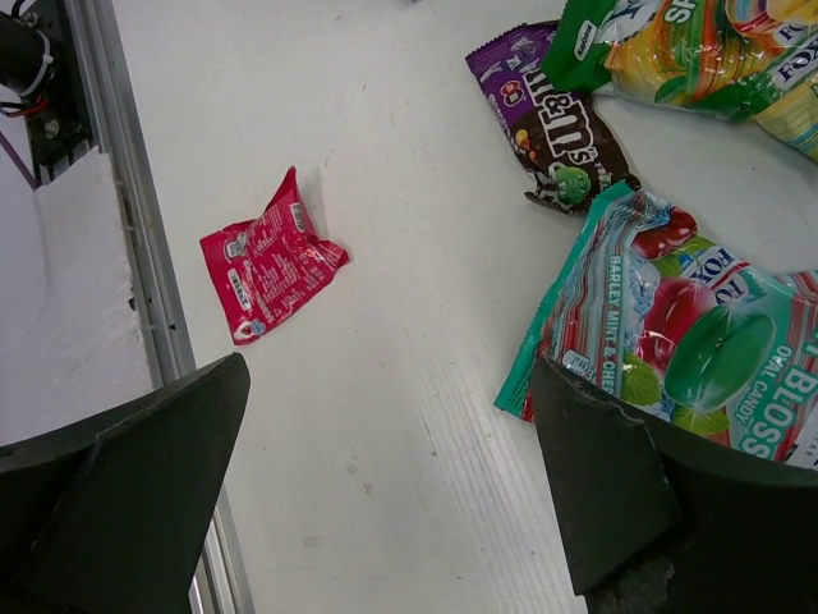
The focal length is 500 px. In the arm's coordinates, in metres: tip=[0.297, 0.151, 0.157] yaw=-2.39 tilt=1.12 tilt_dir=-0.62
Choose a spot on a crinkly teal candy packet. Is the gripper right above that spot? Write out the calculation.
Crinkly teal candy packet: pixel (703, 339)
Going straight down, the gripper lands at: (495, 391)
Offset right in the picture ≈ 0.101 m
Offset up in the picture ≈ 0.020 m
Picture right, in the arm's axes = (cos(yaw), sin(yaw)) = (cos(-2.39), sin(-2.39)) = (-0.731, -0.683)
Picture up, in the arm's axes = (-sin(yaw), cos(yaw)) = (0.683, -0.731)
Move = offset right * picture right + offset up * picture up = 0.101 * (-0.731, -0.683) + 0.020 * (0.683, -0.731) = (-0.060, -0.084) m
New position = tip + move = (0.297, 0.151) + (-0.060, -0.084) = (0.237, 0.067) m
Distance to move = sqrt((-0.060)^2 + (-0.084)^2) = 0.103 m
Lined up (within 0.02 m)? 0.103 >= 0.02, so no
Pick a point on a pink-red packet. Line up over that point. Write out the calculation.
Pink-red packet: pixel (271, 262)
Going straight down, the gripper lands at: (495, 391)
Offset right in the picture ≈ -0.147 m
Offset up in the picture ≈ 0.087 m
Picture right, in the arm's axes = (cos(yaw), sin(yaw)) = (cos(-2.39), sin(-2.39)) = (-0.731, -0.683)
Picture up, in the arm's axes = (-sin(yaw), cos(yaw)) = (0.683, -0.731)
Move = offset right * picture right + offset up * picture up = -0.147 * (-0.731, -0.683) + 0.087 * (0.683, -0.731) = (0.167, 0.037) m
New position = tip + move = (0.297, 0.151) + (0.167, 0.037) = (0.464, 0.188) m
Distance to move = sqrt(0.167^2 + 0.037^2) = 0.171 m
Lined up before moving (within 0.02 m)? 0.171 >= 0.02, so no
